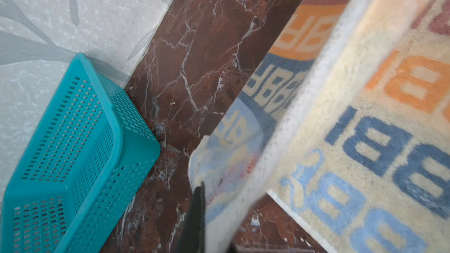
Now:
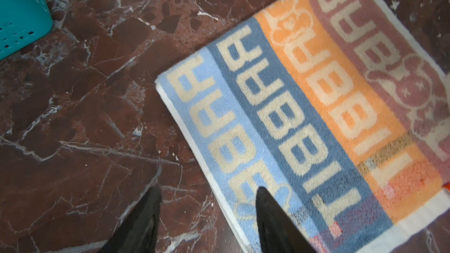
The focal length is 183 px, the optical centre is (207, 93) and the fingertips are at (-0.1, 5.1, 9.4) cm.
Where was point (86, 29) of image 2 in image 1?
[181, 139]
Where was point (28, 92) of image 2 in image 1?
[161, 207]
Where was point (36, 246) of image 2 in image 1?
out of view
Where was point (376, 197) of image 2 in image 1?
out of view
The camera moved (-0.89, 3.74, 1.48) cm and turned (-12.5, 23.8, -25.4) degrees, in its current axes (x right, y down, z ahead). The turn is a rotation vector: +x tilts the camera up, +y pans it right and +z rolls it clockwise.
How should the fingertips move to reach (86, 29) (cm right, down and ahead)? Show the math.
Same point in image 1: (181, 139)
Lens distortion: small, but non-square pixels can throw off triangulation
Estimated depth ≈ 23.7 cm
Right of the camera ≈ -15.7 cm
Down from the camera ≈ -7.7 cm
From the fingertips = (right, down, depth) − fingertips = (-15.7, -7.7, 23.7) − (-0.1, 5.1, 9.4) = (-15.6, -12.8, 14.3) cm
Between the fingers? no
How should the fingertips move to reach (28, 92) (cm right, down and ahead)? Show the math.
Same point in image 1: (161, 207)
Lens distortion: small, but non-square pixels can throw off triangulation
Estimated depth ≈ 22.5 cm
Right of the camera = (x − centre x) × depth ÷ focal length = (28 − 207) × 22.5 ÷ 183 = -22.0 cm
Down from the camera = (y − centre y) × depth ÷ focal length = (92 − 93) × 22.5 ÷ 183 = -0.1 cm
From the fingertips = (right, down, depth) − fingertips = (-22.0, -0.1, 22.5) − (-0.1, 5.1, 9.4) = (-21.9, -5.2, 13.1) cm
Between the fingers? no
